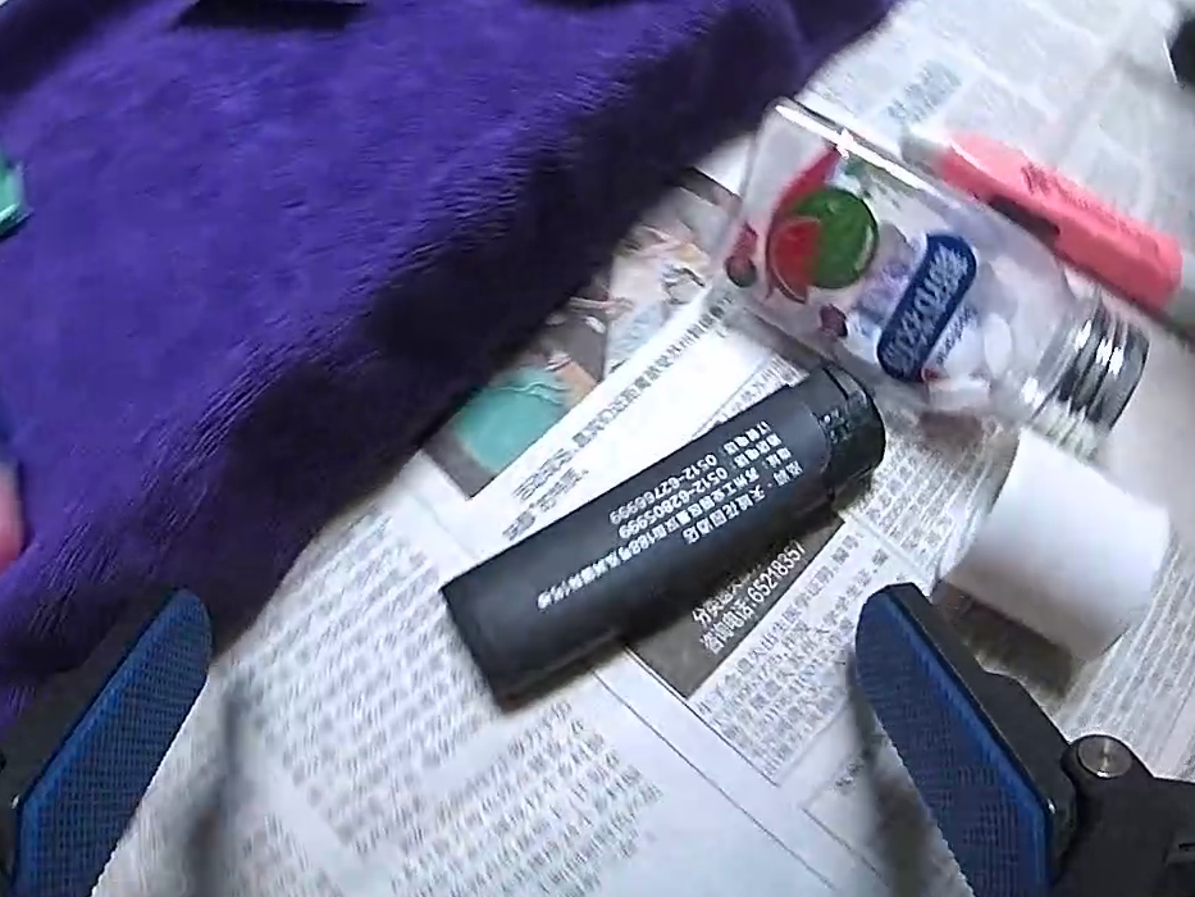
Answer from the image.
white cap (x, y) = (x=1061, y=560)
black stick position in the image = (x=662, y=532)
